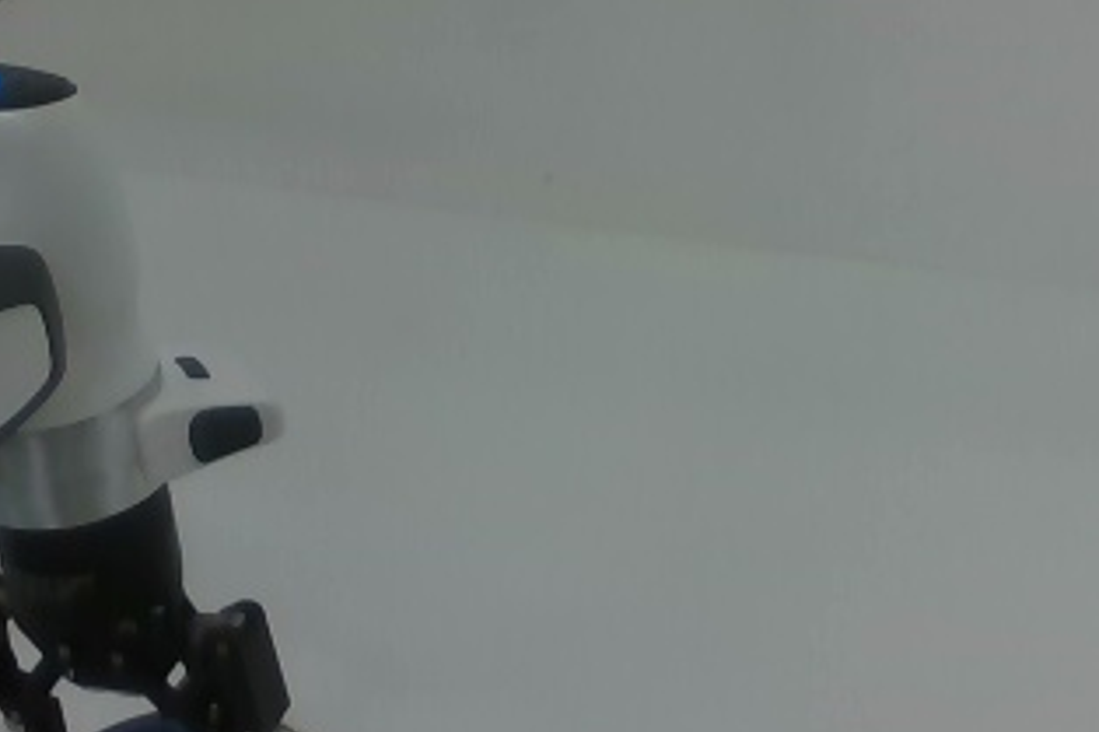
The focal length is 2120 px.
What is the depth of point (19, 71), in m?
0.80
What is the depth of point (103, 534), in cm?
85.8
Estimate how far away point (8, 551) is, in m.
0.87
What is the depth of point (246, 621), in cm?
89.6
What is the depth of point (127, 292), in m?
0.83
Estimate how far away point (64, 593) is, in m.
0.87
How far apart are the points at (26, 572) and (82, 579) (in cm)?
2.4
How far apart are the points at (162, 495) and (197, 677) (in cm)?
9.1
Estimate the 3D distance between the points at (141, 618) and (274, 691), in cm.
6.8
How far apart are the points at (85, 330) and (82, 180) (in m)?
0.06
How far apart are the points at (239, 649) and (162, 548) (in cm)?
5.3
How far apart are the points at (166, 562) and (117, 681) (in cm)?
6.9
